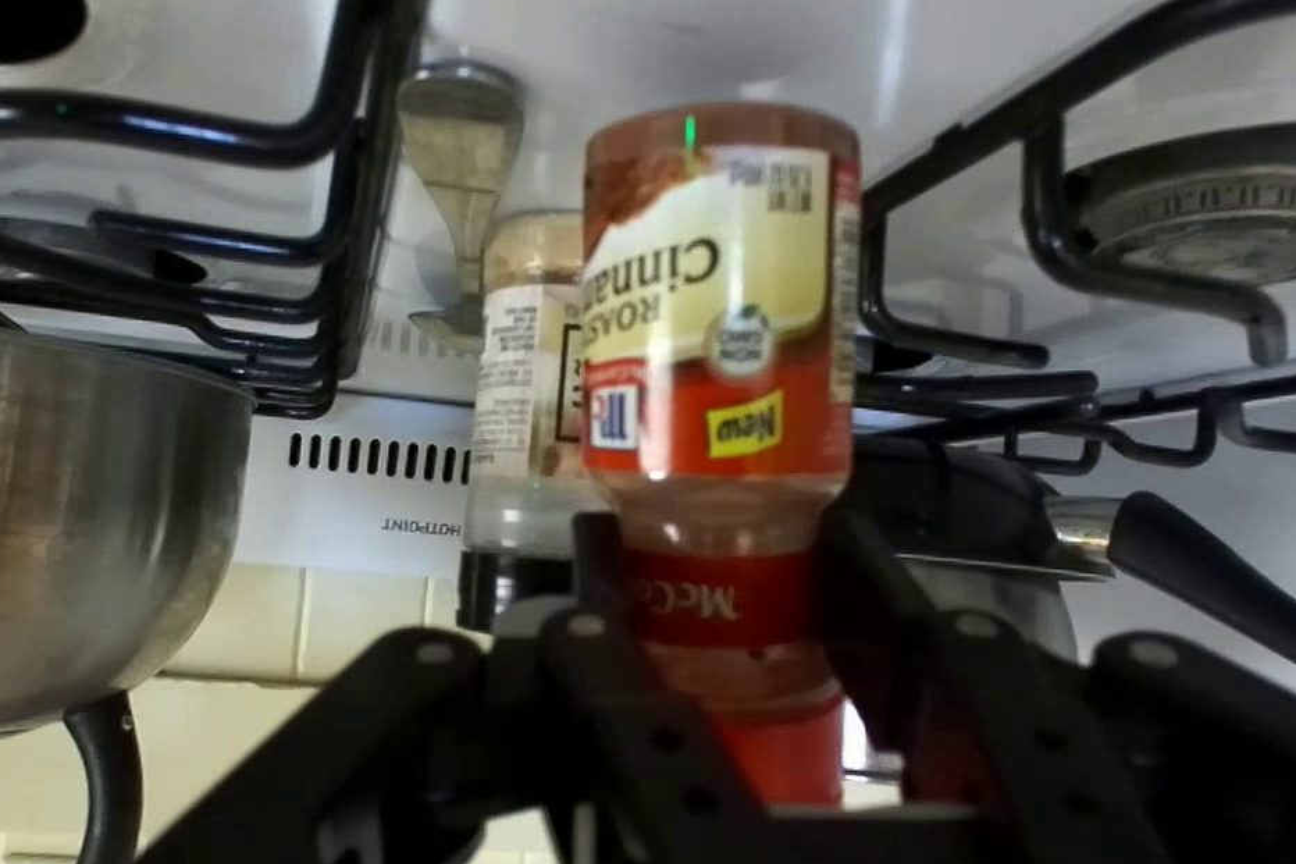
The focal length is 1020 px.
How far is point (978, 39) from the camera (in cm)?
15.6
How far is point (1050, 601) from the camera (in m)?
0.371
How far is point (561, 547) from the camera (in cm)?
23.5
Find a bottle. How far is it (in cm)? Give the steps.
Pixel: (718, 180)
Edges: (585, 448), (850, 456)
Apparent size = √((850 − 585)² + (456 − 448)²) = 265 px
True size ≈ 4.0 cm
Distance from the camera = focal length × true size ÷ apparent size = 1020 × 4.0 ÷ 265 = 15.4 cm
